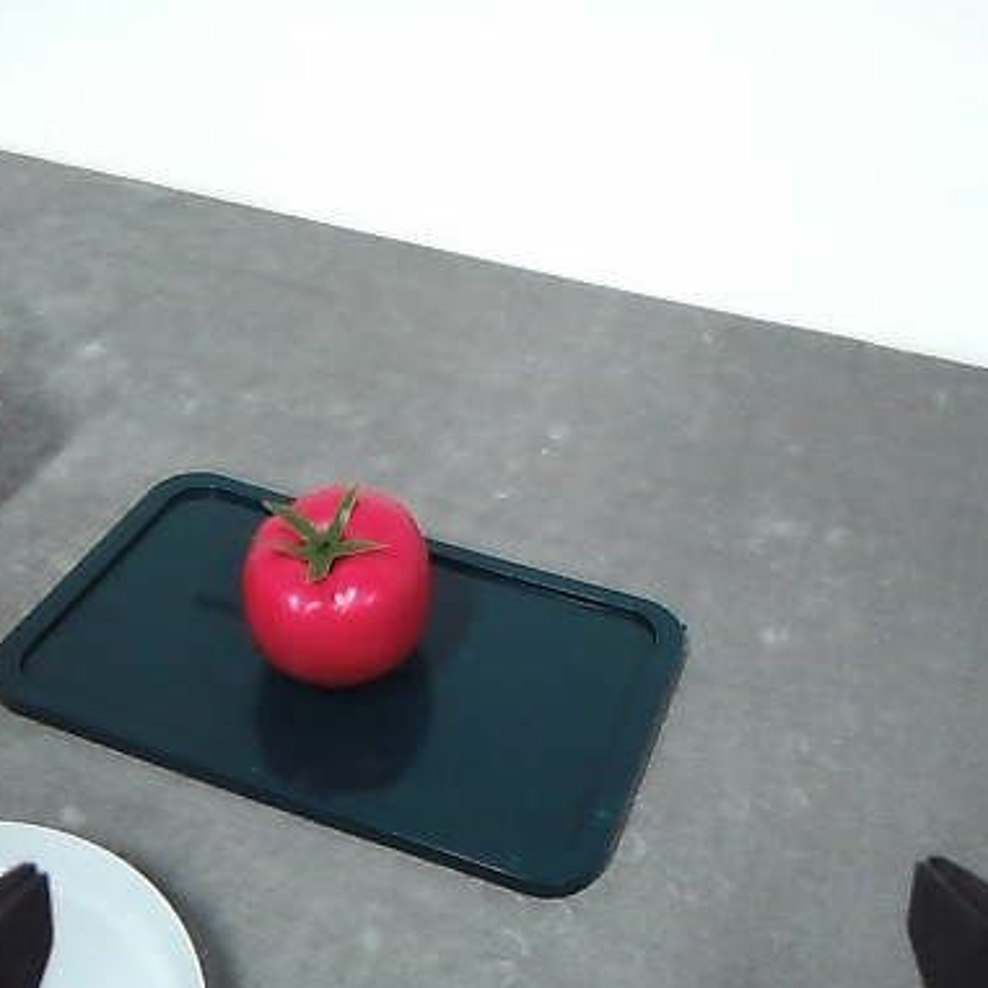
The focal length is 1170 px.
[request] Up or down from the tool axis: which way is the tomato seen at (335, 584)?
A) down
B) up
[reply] A
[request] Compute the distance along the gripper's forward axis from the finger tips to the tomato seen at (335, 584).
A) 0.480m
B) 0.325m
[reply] B
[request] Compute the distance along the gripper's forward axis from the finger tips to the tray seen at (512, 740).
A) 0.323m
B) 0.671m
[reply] A
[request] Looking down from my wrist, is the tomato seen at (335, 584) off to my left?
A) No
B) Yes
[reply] B
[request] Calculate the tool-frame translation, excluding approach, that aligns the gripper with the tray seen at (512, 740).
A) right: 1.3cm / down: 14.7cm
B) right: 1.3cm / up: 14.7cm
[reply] A
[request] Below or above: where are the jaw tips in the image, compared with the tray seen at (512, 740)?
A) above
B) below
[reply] B
